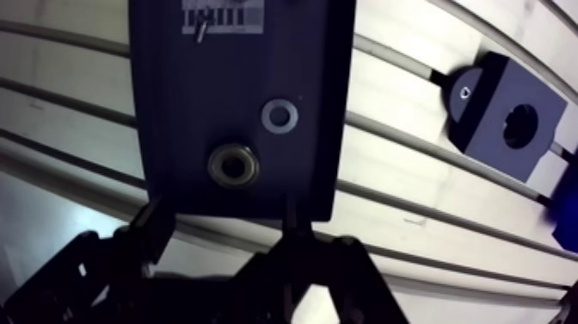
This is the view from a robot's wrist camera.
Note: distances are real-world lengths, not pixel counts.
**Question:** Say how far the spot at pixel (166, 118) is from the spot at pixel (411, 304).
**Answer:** 276 mm

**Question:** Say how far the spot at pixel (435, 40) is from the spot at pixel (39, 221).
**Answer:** 367 mm

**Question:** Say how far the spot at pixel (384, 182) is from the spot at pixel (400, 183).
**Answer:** 14 mm

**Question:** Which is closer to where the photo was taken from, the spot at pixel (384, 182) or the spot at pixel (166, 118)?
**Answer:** the spot at pixel (166, 118)

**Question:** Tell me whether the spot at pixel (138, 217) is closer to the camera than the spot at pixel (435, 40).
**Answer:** yes

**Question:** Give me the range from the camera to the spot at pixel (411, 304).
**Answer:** 290 mm

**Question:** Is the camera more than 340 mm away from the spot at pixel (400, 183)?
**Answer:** no

